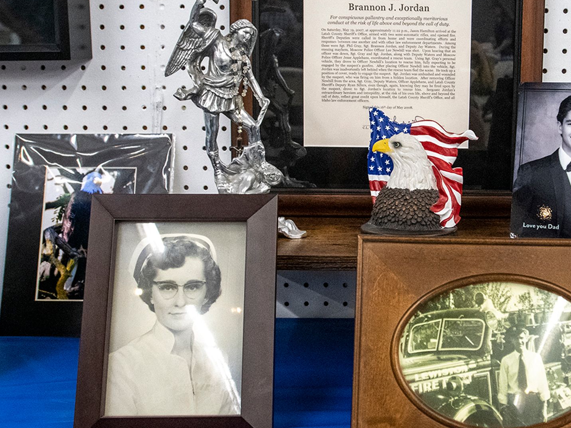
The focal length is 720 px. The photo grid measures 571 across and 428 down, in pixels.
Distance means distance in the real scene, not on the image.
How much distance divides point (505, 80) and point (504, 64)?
3cm

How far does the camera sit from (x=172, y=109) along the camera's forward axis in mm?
1347

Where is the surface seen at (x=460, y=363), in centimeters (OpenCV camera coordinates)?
(22, 18, 86)

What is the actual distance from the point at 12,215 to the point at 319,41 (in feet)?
2.00

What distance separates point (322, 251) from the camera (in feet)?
3.50

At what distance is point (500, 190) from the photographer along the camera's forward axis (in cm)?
123

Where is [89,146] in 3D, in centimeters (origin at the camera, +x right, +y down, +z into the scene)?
(-33, -12, 134)

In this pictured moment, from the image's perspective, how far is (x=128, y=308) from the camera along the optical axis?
3.27ft

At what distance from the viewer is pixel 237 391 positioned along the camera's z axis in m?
0.95

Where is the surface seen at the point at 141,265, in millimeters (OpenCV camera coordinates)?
(-178, 64, 1005)

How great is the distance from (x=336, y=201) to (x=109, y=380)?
48 centimetres

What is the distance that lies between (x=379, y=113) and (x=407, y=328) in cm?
36

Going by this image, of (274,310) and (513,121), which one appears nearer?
(274,310)

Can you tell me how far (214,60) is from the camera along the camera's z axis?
1.11m

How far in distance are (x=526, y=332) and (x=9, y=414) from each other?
71 centimetres

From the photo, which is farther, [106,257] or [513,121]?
[513,121]

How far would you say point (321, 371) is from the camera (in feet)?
3.82

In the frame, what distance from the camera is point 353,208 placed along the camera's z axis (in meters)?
1.27

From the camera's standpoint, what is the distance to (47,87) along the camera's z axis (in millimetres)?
1378

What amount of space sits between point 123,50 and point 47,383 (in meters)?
0.57

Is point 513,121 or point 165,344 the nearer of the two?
point 165,344
